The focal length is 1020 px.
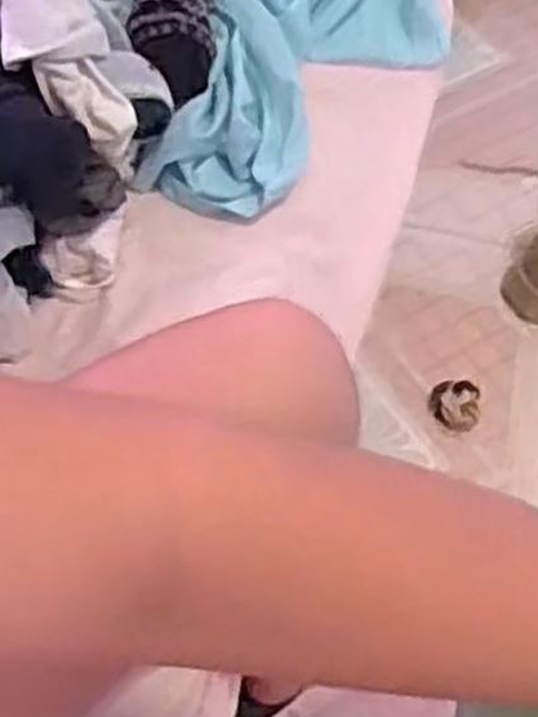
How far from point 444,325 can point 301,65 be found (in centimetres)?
47.2

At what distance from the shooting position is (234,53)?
753 millimetres

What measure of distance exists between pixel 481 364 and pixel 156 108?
0.59 m

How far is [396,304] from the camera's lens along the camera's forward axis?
122.1cm

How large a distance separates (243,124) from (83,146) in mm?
136

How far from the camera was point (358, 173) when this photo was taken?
0.83 m

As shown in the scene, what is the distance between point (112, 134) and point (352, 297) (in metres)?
0.25

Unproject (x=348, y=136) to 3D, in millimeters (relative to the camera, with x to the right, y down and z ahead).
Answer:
(63, -179, 836)

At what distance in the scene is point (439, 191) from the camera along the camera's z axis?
130.8 cm

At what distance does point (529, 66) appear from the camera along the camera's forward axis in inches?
54.67

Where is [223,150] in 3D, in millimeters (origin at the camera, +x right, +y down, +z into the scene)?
(-34, -155, 762)

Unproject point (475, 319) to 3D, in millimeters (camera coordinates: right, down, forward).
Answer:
(235, -45, 1205)

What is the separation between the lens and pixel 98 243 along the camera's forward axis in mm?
710

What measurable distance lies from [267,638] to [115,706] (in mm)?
341

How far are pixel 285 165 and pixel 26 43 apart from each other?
20.8cm

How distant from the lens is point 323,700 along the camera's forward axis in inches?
37.24

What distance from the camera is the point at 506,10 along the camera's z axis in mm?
1483

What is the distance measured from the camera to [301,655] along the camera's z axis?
11.21 inches
